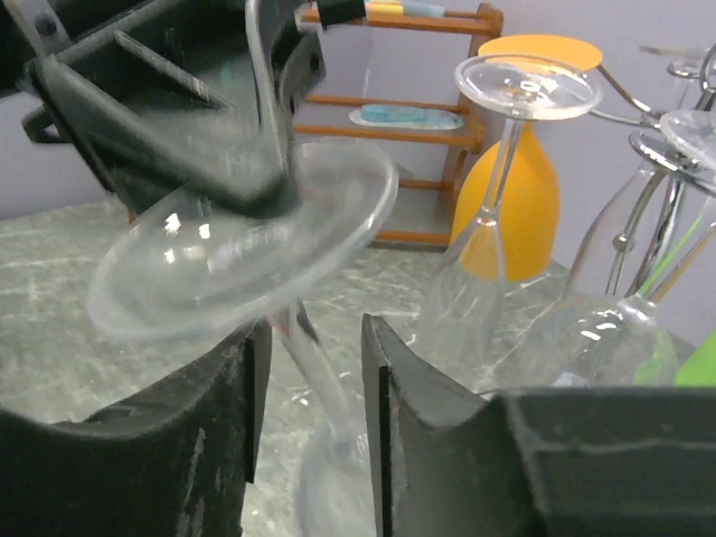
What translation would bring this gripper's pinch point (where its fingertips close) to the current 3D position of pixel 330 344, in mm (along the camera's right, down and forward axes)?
(-19, 68, 402)

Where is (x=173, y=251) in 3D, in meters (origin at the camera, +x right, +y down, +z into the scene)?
(-0.041, -0.004, 0.106)

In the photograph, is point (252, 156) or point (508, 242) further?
point (508, 242)

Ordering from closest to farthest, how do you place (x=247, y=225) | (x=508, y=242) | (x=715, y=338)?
1. (x=247, y=225)
2. (x=715, y=338)
3. (x=508, y=242)

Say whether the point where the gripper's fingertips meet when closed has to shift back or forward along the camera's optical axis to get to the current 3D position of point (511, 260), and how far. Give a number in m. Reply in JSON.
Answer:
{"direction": "forward", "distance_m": 0.238}

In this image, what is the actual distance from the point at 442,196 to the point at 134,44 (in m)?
0.711

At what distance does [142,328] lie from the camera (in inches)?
3.47

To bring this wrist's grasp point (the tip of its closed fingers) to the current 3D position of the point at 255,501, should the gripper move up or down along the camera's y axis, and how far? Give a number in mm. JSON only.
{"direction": "down", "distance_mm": 176}

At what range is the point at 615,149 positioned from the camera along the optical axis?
622 mm

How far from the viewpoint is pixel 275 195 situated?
109mm

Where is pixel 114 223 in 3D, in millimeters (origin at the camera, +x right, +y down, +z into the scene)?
(-364, -68, 705)

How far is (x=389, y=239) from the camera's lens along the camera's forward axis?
70.6 cm

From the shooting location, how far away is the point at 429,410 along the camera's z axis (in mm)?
77

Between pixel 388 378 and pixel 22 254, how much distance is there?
2.304 ft

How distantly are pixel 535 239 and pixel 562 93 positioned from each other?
0.166m

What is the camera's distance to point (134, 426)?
6.1 centimetres

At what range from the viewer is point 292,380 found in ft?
1.654

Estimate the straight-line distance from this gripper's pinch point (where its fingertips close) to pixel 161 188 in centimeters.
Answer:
6.0

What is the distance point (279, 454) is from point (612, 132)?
0.549 meters

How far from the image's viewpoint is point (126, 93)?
0.142 meters

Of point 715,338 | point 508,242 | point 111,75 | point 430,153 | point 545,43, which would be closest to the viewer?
point 111,75

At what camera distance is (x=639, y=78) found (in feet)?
1.898

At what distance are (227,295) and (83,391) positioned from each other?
1.515 feet

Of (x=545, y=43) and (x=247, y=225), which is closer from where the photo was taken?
(x=247, y=225)

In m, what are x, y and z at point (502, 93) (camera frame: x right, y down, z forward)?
(0.068, -0.083, 0.233)

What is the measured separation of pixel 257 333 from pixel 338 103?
2.175 ft
